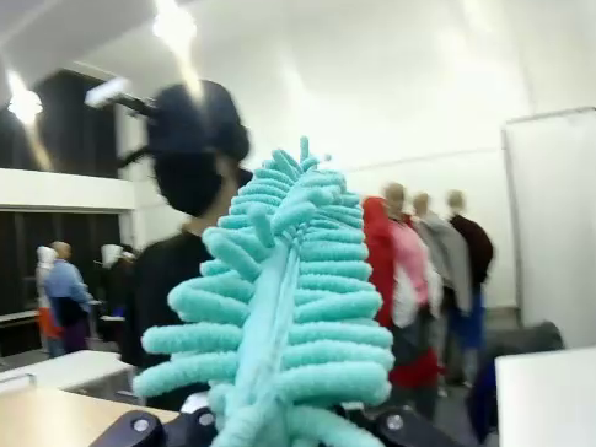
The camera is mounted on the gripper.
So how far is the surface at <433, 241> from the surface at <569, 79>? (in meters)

3.74

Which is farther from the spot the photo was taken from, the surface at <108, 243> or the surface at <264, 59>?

surface at <108, 243>

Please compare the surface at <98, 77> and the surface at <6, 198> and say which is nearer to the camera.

surface at <6, 198>

